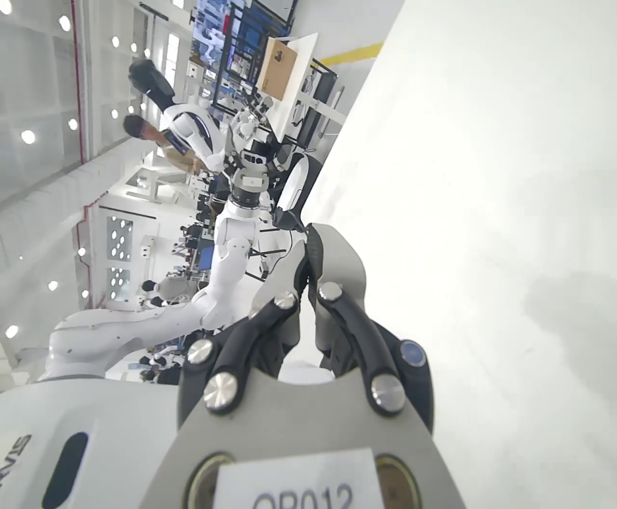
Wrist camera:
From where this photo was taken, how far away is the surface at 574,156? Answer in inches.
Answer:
about 7.5 in
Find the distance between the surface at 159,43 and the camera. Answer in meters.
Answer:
about 3.941 m
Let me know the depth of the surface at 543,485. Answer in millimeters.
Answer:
about 171 mm
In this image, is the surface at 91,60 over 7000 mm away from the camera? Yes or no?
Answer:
no
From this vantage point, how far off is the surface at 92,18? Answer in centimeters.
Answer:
about 304.1 cm
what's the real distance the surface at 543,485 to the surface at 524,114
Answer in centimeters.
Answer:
about 34.0 cm
